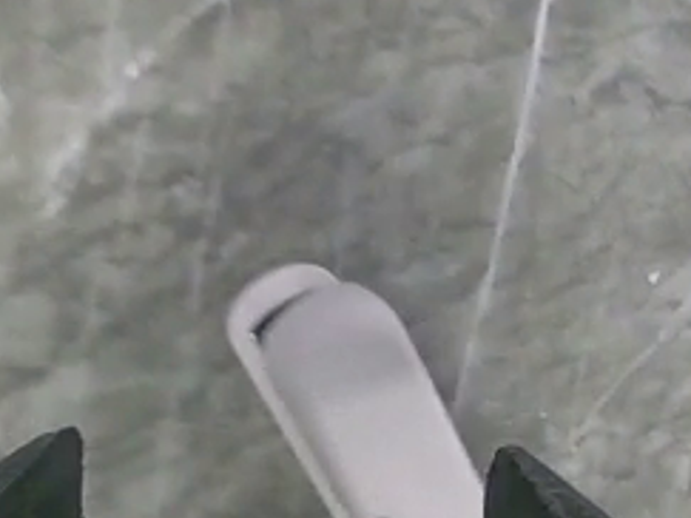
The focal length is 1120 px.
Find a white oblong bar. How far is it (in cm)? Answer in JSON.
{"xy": [373, 465], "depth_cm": 23.3}
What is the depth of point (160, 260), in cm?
26.1
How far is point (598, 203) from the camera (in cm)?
29.3
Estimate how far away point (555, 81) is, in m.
0.28
